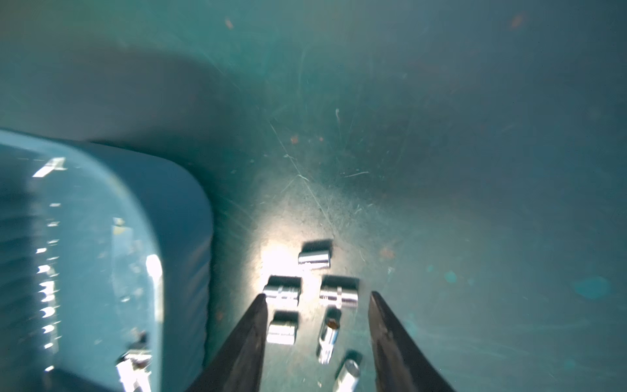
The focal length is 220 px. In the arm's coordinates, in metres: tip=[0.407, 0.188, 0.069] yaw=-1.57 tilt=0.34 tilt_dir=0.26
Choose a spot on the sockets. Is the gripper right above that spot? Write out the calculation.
Sockets: pixel (313, 258)
Going straight down, the gripper lands at: (320, 259)
Error right in the image ≈ -0.005 m
Error up in the image ≈ 0.000 m
Image right, in the arm's axes = (cos(yaw), sin(yaw)) = (cos(-1.57), sin(-1.57)) = (0.001, -1.000)
Image up, in the arm's axes = (-sin(yaw), cos(yaw)) = (1.000, 0.001)
Move = error right × image right + error up × image up = -0.005 × (0.001, -1.000) + 0.000 × (1.000, 0.001) = (0.000, 0.005) m
Goal = tip + move = (0.407, 0.188) + (0.000, 0.005) = (0.407, 0.193) m
Length of the move = √(0.000² + 0.005²) = 0.005 m
Lined up (within 0.02 m)? 0.005 < 0.02, so yes
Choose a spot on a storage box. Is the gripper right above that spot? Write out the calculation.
Storage box: pixel (183, 217)
Going straight down, the gripper lands at: (320, 259)
Error right in the image ≈ -0.071 m
Error up in the image ≈ 0.033 m
Image right, in the arm's axes = (cos(yaw), sin(yaw)) = (cos(-1.57), sin(-1.57)) = (0.001, -1.000)
Image up, in the arm's axes = (-sin(yaw), cos(yaw)) = (1.000, 0.001)
Move = error right × image right + error up × image up = -0.071 × (0.001, -1.000) + 0.033 × (1.000, 0.001) = (0.033, 0.071) m
Goal = tip + move = (0.407, 0.188) + (0.033, 0.071) = (0.440, 0.259) m
Length of the move = √(0.033² + 0.071²) = 0.078 m
Lined up (within 0.02 m)? 0.078 ≥ 0.02, so no
